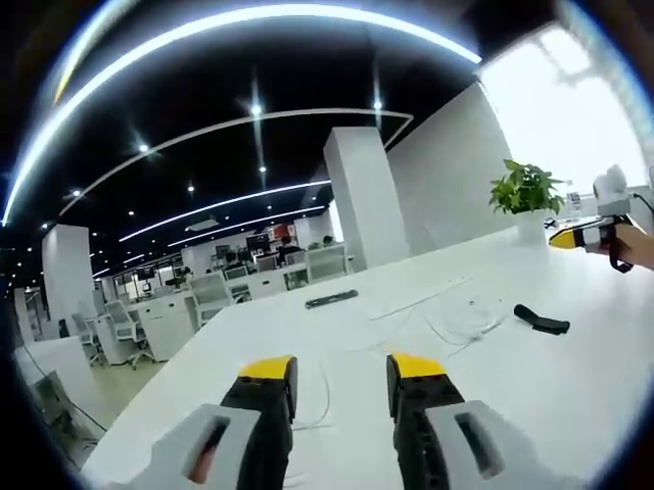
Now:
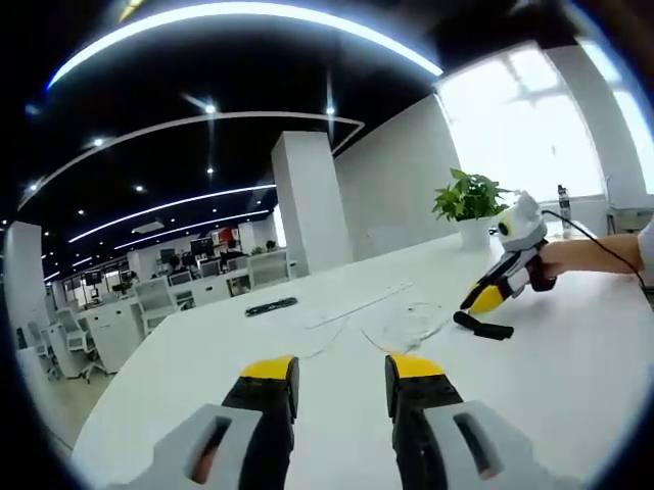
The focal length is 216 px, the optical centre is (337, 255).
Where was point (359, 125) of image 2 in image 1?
[408, 117]
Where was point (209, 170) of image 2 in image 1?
[262, 169]
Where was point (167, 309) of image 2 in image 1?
[222, 302]
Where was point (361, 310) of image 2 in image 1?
[423, 303]
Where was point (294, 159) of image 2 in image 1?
[347, 155]
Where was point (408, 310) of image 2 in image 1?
[469, 303]
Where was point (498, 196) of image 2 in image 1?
[551, 187]
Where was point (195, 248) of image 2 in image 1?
[251, 244]
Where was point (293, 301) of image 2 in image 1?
[354, 294]
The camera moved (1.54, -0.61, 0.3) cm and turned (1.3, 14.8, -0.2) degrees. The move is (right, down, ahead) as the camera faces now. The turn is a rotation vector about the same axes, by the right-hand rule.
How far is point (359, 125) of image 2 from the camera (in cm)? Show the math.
Same point in image 1: (408, 117)
Lens distortion: too large to triangulate
Depth ≈ 292.3 cm
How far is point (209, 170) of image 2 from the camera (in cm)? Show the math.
Same point in image 1: (262, 169)
Lens distortion: too large to triangulate
Depth ≈ 332.7 cm
